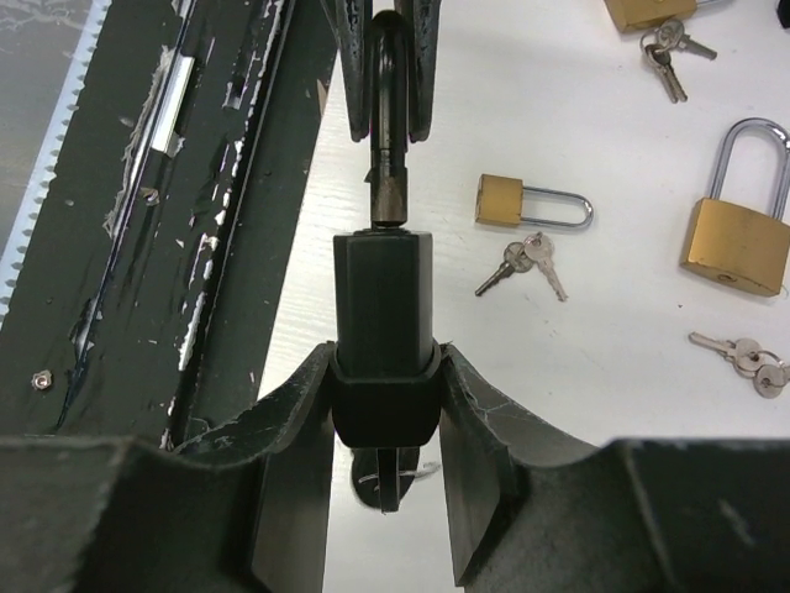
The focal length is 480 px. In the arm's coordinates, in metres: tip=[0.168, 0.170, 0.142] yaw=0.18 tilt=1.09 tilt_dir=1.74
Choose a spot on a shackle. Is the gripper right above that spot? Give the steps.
Shackle: at (778, 132)
Spot straight below the gripper: (389, 352)
Offset right in the image ~ 0.257 m
Offset up in the image ~ 0.156 m
Image right, in the arm's axes = (cos(yaw), sin(yaw)) = (cos(0.18), sin(0.18)) = (0.984, 0.179)
Image up, in the arm's axes = (-sin(yaw), cos(yaw)) = (-0.179, 0.984)
Move = offset right * image right + offset up * image up = 0.257 * (0.984, 0.179) + 0.156 * (-0.179, 0.984) = (0.225, 0.200) m
Goal = tip + move = (0.168, 0.170) + (0.225, 0.200) = (0.393, 0.370) m
Length of the move = sqrt(0.225**2 + 0.200**2) = 0.301 m
Lined up (within 0.02 m)? 0.301 >= 0.02, so no
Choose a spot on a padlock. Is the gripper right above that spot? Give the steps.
Padlock: at (736, 247)
Spot straight below the gripper: (389, 352)
Offset right in the image ~ 0.208 m
Offset up in the image ~ 0.072 m
Image right, in the arm's axes = (cos(yaw), sin(yaw)) = (cos(0.18), sin(0.18)) = (0.984, 0.179)
Image up, in the arm's axes = (-sin(yaw), cos(yaw)) = (-0.179, 0.984)
Move = offset right * image right + offset up * image up = 0.208 * (0.984, 0.179) + 0.072 * (-0.179, 0.984) = (0.192, 0.108) m
Goal = tip + move = (0.168, 0.170) + (0.192, 0.108) = (0.360, 0.278) m
Length of the move = sqrt(0.192**2 + 0.108**2) = 0.220 m
Lined up (within 0.02 m)? 0.220 >= 0.02, so no
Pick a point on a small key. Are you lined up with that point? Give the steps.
Small key: at (670, 33)
Spot straight below the gripper: (389, 352)
Offset right in the image ~ 0.193 m
Offset up in the image ~ 0.226 m
Image right, in the arm's axes = (cos(yaw), sin(yaw)) = (cos(0.18), sin(0.18)) = (0.984, 0.179)
Image up, in the arm's axes = (-sin(yaw), cos(yaw)) = (-0.179, 0.984)
Move = offset right * image right + offset up * image up = 0.193 * (0.984, 0.179) + 0.226 * (-0.179, 0.984) = (0.149, 0.257) m
Goal = tip + move = (0.168, 0.170) + (0.149, 0.257) = (0.317, 0.427) m
Length of the move = sqrt(0.149**2 + 0.257**2) = 0.297 m
Lined up (within 0.02 m)? 0.297 >= 0.02, so no
